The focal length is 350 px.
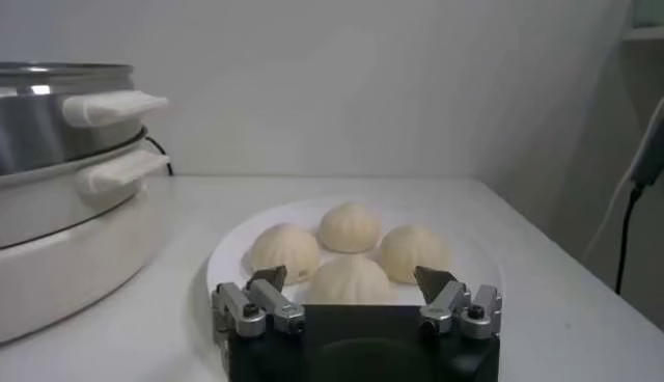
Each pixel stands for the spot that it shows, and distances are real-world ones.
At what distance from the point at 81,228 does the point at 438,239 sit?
0.354 meters

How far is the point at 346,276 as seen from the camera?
311 mm

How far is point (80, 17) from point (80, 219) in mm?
498

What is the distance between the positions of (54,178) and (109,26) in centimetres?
47.0

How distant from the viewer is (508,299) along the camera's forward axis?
0.359 metres

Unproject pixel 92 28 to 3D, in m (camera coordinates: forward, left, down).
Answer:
(0.608, 0.434, -0.297)

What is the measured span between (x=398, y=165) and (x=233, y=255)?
0.427m

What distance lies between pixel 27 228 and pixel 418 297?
34.9cm

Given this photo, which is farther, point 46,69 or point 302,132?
point 302,132

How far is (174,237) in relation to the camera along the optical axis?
46.4cm

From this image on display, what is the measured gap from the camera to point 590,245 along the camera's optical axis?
2.556 ft

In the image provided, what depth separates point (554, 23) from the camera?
598mm

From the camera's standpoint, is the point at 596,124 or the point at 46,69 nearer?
the point at 46,69

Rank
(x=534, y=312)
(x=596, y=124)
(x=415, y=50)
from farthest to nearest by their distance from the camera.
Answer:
(x=596, y=124)
(x=415, y=50)
(x=534, y=312)

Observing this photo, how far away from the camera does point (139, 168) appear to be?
1.074 ft

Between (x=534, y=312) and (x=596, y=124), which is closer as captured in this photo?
(x=534, y=312)

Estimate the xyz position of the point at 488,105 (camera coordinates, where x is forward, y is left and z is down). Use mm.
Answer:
(657, -292, -172)

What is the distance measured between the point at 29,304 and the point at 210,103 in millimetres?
455

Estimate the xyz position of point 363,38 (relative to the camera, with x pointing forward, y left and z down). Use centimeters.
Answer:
(60.7, -4.9, -27.6)

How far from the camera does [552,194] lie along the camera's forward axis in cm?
73.6

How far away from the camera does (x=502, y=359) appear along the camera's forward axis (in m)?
0.278

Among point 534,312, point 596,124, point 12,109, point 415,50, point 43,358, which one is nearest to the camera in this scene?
point 12,109

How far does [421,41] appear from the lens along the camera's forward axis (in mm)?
608
